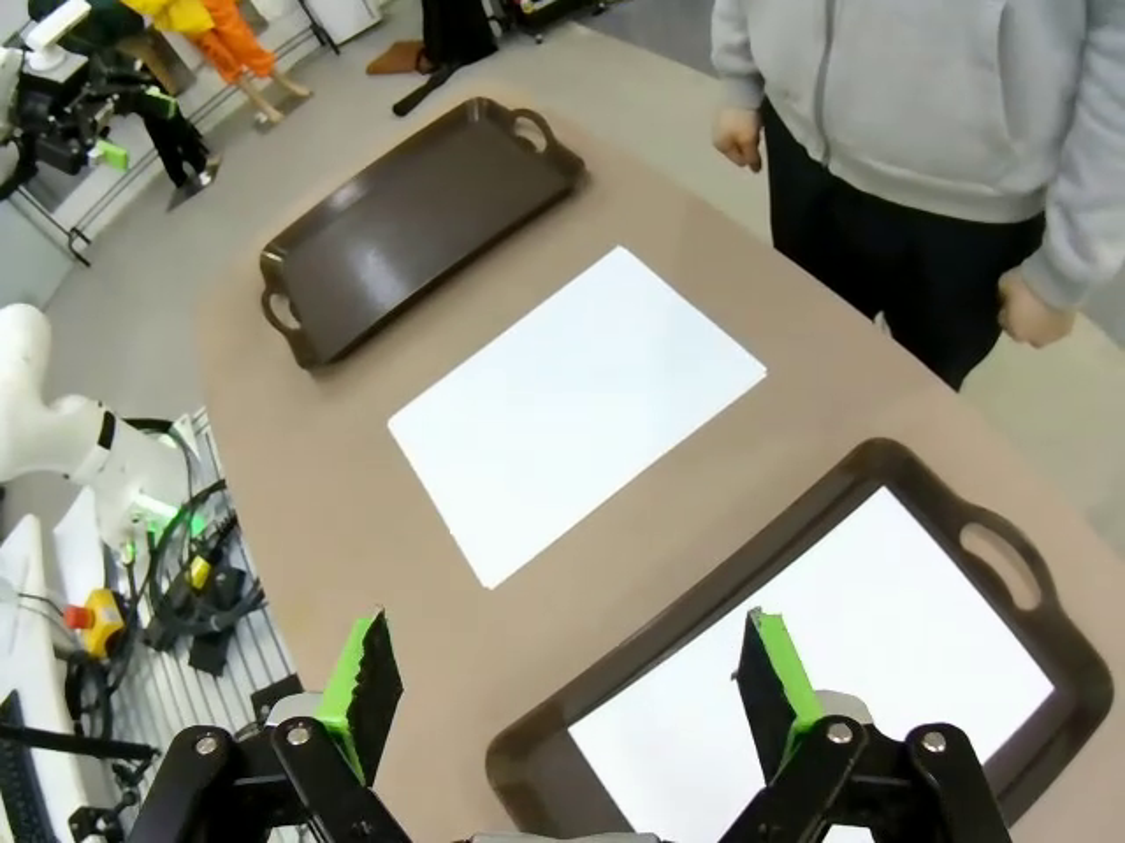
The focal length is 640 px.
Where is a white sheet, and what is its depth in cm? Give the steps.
Location: (616, 369)
Edge pixels: (438, 507), (692, 307)
Size in the image = sqrt((692 - 438)^2 + (507 - 307)^2) = 323 px
Physical size: about 29.3 cm
Depth = focal length * physical size / size in the image = 640 * 29.3 / 323 = 58.1 cm
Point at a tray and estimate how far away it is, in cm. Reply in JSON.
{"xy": [486, 167], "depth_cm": 74.6}
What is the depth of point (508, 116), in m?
0.76
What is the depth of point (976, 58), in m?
0.35
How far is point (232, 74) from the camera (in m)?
2.69
